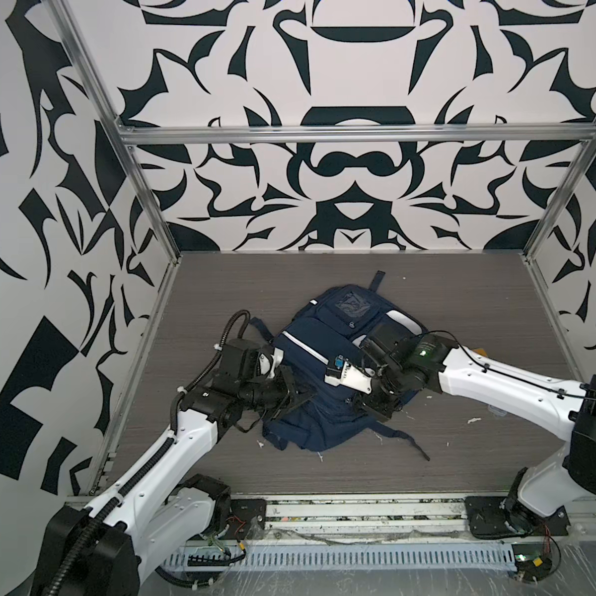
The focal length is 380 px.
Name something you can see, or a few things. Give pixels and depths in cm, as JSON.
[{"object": "small green circuit board", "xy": [533, 562], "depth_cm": 71.6}]
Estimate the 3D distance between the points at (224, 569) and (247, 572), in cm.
4.3
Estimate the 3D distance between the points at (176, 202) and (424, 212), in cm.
76.5
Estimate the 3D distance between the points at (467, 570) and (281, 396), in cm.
47.6
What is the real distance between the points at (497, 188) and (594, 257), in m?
0.32
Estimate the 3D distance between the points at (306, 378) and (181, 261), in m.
0.69
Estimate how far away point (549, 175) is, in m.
1.07
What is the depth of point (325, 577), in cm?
69.6
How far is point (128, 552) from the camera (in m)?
0.41
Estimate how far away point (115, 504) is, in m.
0.43
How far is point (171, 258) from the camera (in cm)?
127.6
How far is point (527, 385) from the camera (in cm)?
49.3
